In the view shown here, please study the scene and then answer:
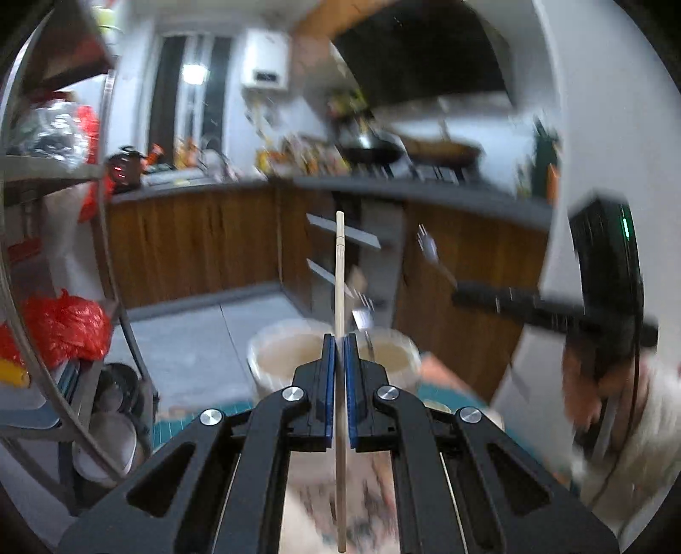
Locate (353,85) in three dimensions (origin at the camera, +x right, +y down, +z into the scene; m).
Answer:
(0.107, -1.292, 1.396)

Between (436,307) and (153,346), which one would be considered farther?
(153,346)

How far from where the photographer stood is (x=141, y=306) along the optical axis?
4.243ft

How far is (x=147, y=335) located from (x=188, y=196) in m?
0.834

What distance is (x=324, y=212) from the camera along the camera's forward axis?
1.092m

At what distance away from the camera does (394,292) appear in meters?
0.793

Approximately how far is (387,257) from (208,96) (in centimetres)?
203.6

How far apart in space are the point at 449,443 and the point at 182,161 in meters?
2.195

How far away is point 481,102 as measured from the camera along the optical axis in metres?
0.815

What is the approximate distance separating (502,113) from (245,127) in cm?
179.1

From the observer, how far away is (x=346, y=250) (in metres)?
0.996

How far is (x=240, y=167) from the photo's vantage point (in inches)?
71.70

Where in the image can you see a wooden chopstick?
(339, 273)

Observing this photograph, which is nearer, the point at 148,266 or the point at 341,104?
the point at 148,266

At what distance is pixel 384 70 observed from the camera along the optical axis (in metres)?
1.036

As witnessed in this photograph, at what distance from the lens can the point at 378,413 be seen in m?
0.074

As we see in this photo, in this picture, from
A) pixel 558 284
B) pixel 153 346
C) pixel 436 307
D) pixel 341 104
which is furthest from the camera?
pixel 341 104

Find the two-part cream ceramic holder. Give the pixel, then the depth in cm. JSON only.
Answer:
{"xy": [280, 354], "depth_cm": 21.7}

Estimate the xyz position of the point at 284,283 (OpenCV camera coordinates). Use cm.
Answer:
(-34.6, 2.7, 171.0)
